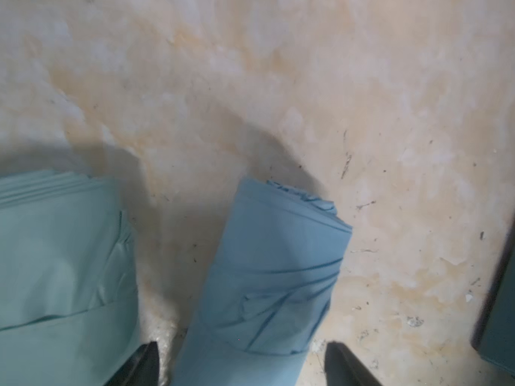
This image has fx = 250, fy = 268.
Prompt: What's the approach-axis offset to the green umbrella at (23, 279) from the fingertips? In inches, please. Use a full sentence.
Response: Counting only the direction the gripper points, the green umbrella at (23, 279) is ahead of the jaw tips by 0.5 inches.

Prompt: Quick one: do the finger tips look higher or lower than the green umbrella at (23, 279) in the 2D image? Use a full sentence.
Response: In the 2D image, the finger tips appear lower than the green umbrella at (23, 279).

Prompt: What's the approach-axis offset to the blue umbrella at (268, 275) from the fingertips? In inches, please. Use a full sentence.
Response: Counting only the direction the gripper points, the blue umbrella at (268, 275) is ahead of the jaw tips by 0.7 inches.

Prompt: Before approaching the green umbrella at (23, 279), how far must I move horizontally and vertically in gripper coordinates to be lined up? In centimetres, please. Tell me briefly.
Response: Shift 8.5 centimetres to the left and 2.4 centimetres up.

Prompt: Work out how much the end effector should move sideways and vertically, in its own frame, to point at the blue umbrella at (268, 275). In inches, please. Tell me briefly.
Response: Go 0.3 inches to the right and 0.8 inches up.

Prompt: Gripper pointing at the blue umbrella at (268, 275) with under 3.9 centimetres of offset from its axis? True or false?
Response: true

